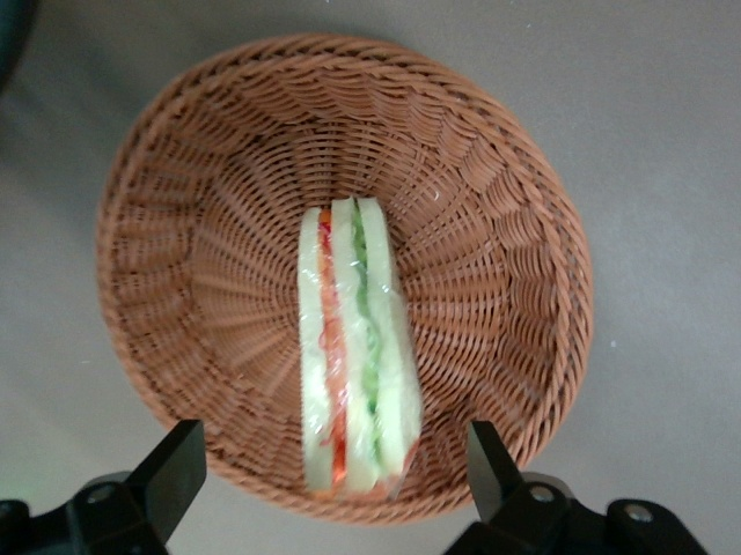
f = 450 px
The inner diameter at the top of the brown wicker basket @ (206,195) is 27.5 centimetres.
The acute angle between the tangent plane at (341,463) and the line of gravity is 76°.
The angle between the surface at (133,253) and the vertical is 34°.
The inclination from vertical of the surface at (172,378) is 32°.
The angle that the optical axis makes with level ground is 68°.
